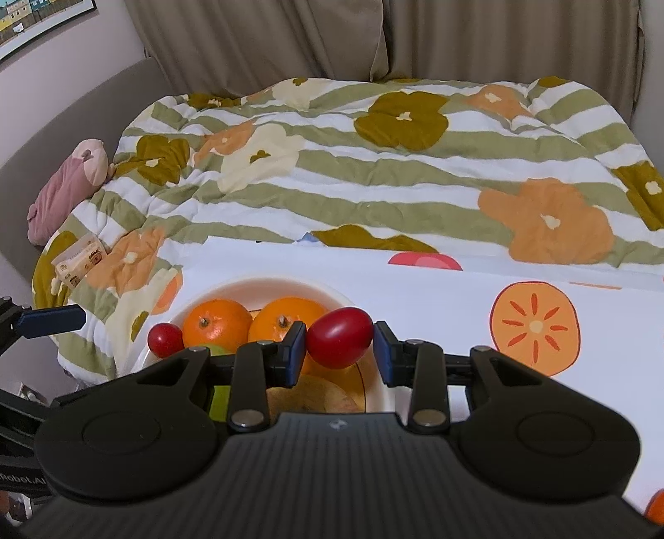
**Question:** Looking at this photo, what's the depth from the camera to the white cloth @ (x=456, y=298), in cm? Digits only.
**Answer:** 23.4

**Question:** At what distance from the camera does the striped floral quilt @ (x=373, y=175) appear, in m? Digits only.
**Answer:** 0.660

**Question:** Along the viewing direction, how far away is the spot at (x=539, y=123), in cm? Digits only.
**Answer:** 66.5

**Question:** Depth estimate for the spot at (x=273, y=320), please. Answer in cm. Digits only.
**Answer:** 18.9

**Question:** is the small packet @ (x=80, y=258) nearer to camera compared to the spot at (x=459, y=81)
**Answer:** Yes.

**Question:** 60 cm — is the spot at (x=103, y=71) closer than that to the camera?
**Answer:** No.

